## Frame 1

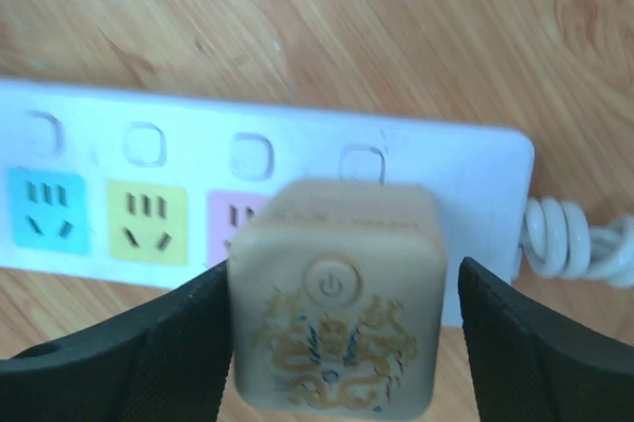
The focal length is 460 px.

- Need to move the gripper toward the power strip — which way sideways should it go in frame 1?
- Left.
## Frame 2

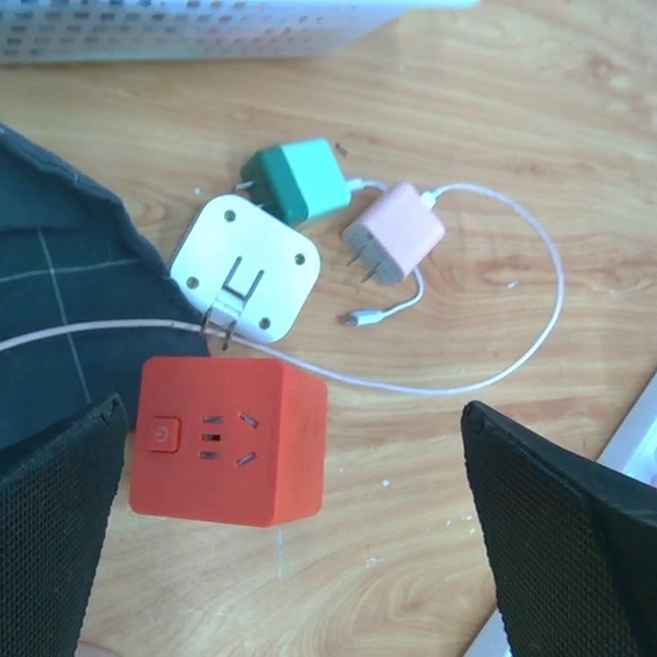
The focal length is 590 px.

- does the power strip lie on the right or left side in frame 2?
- Right.
